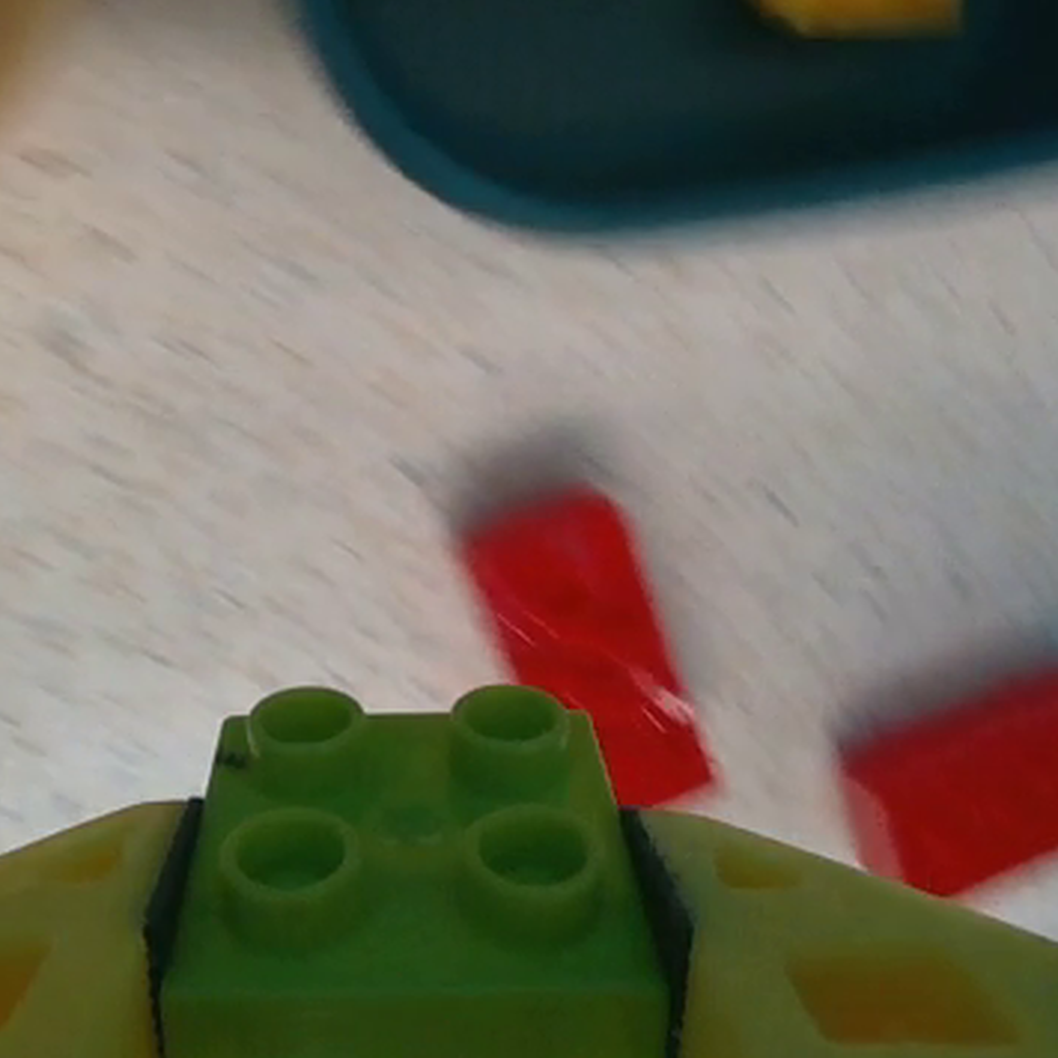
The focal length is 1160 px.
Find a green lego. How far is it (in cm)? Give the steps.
Location: (412, 976)
Edge pixels: (180, 923), (648, 923)
Size in the image = 648 - 180 = 468 px
Actual size ≈ 3.1 cm
Depth = focal length × actual size / size in the image = 1160 × 3.1 / 468 = 7.7 cm
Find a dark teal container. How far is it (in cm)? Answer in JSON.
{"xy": [558, 61], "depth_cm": 22.3}
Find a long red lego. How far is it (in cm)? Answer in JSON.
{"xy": [1020, 773], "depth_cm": 24.2}
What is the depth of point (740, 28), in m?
0.226
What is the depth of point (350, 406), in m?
0.231
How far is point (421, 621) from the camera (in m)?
0.240
